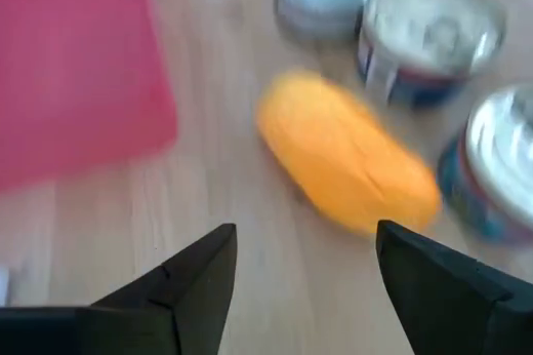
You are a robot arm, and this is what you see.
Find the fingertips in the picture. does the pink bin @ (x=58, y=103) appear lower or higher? higher
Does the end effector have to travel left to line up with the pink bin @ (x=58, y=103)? yes
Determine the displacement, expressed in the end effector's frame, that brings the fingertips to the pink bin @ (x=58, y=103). left by 161 mm, then up by 24 mm, then forward by 136 mm
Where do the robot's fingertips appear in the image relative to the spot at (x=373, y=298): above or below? above
